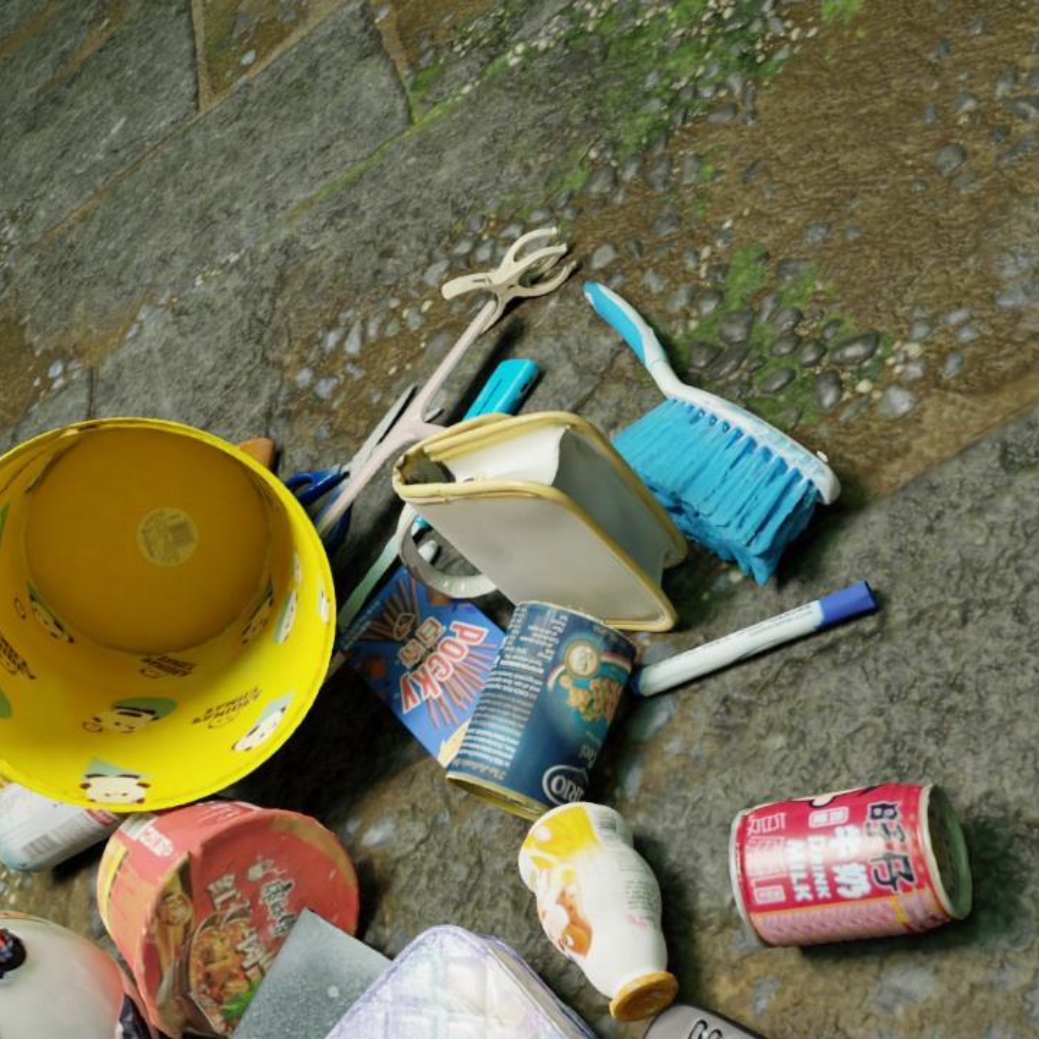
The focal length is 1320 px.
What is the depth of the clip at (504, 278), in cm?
101.4
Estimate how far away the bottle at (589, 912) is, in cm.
67.0
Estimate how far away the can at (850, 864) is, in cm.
60.9
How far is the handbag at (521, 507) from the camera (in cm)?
78.0
